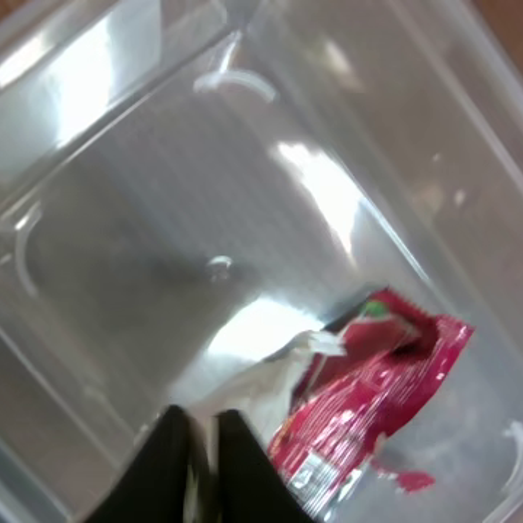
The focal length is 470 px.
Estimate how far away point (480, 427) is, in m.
0.255
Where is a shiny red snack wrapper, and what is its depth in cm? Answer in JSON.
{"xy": [366, 390], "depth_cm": 21.0}
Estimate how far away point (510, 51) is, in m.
0.245
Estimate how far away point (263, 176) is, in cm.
23.1
